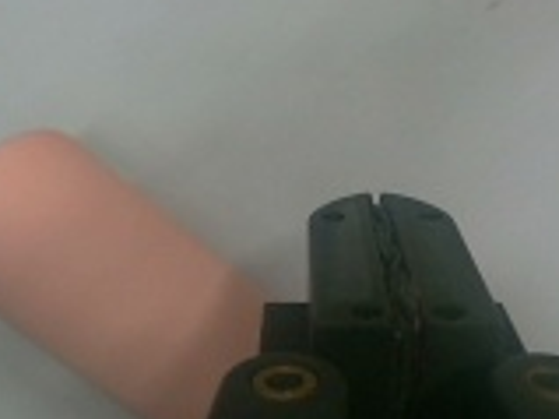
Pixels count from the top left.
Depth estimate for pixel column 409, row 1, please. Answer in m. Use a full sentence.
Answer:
The estimated depth of pixel column 409, row 1 from the camera is 0.151 m.
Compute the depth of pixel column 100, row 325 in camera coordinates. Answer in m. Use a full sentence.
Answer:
The camera's distance to pixel column 100, row 325 comes out to 0.127 m.
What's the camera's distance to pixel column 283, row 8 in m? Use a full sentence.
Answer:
From the viewpoint of this photo, pixel column 283, row 8 is 0.154 m away.
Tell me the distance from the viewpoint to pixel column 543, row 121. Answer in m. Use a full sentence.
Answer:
Judging by eye, pixel column 543, row 121 is 0.139 m from the camera.
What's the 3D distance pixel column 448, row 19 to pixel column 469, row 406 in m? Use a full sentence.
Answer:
As the crow flies, pixel column 448, row 19 to pixel column 469, row 406 is 0.092 m.
